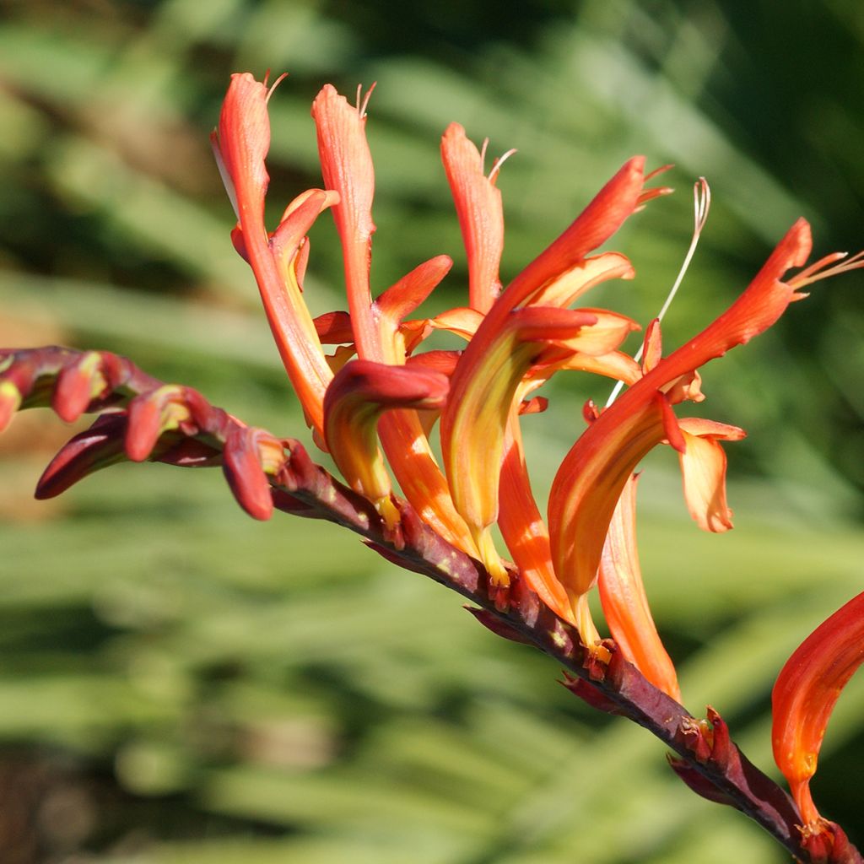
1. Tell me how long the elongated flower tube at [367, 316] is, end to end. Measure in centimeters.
That's around 4.9 centimeters.
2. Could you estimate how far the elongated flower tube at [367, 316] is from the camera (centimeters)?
About 17.4 centimeters from the camera.
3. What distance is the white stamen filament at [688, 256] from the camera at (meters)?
0.195 meters, roughly.
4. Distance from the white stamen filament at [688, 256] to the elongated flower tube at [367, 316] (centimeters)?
Somewhere around 4.3 centimeters.
